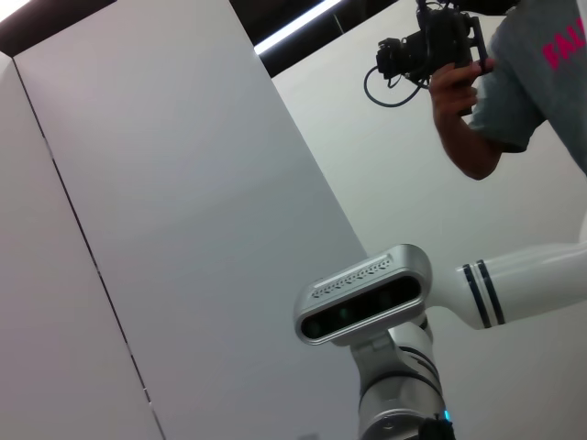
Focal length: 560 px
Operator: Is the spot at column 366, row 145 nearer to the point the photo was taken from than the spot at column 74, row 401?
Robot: no
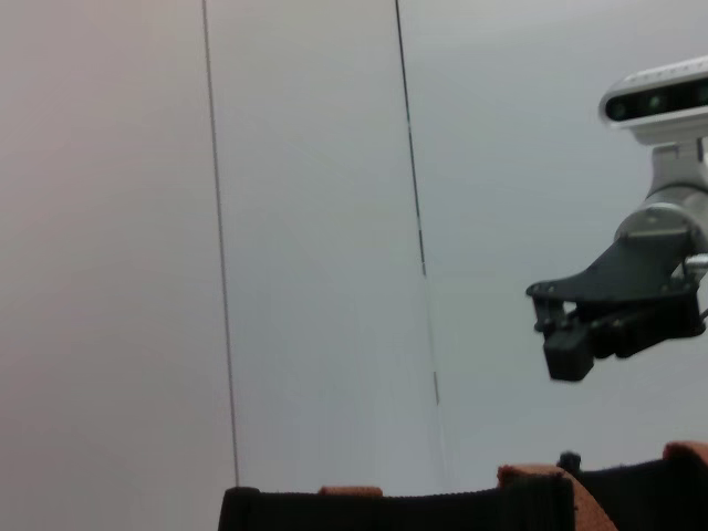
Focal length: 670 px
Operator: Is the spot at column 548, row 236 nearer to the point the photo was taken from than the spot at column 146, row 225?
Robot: no
